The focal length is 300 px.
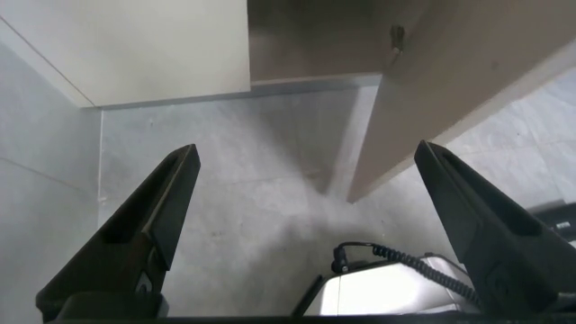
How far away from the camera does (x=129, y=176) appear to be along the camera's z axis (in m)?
0.771

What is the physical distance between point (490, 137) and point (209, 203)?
87.8 centimetres

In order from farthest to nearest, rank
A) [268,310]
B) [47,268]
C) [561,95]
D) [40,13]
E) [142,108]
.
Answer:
[561,95] > [142,108] > [268,310] > [47,268] > [40,13]

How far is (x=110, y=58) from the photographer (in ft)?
1.904

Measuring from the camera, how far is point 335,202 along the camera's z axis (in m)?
0.807

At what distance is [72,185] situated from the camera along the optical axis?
2.133 ft

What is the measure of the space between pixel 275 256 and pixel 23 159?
54.8 cm

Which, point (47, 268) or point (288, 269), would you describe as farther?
point (288, 269)

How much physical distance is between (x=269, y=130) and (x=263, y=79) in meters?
0.160

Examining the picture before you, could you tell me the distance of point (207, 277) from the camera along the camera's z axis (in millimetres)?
711

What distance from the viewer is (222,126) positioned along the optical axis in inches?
33.29

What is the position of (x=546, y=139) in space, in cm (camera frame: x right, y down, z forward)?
(83.8, -8.9, 94.7)

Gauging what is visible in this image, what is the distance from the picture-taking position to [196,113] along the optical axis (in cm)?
84.7

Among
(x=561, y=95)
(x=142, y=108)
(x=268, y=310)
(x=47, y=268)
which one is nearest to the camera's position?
(x=47, y=268)

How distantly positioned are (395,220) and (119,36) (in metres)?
0.761

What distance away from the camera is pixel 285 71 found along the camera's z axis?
29.97 inches

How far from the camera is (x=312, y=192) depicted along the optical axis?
0.810 metres

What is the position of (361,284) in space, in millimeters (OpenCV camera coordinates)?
(131, 208, 521)

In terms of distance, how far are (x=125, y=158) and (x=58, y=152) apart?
0.559 ft

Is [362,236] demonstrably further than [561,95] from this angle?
No

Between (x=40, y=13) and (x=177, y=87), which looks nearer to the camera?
(x=40, y=13)

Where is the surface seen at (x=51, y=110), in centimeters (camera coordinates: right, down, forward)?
(-48.9, -11.8, 61.4)

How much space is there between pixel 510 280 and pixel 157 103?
888 millimetres
